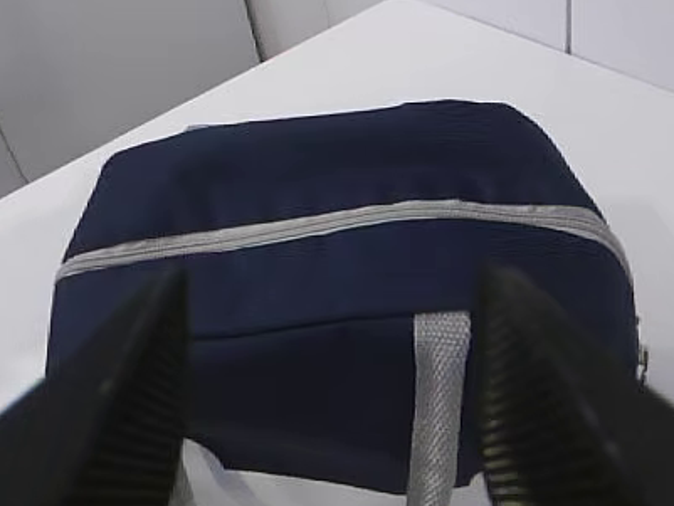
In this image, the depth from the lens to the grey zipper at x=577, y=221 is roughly 33.8 cm.
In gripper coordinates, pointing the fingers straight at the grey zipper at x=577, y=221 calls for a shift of 10.6 cm to the right and 9.4 cm down.
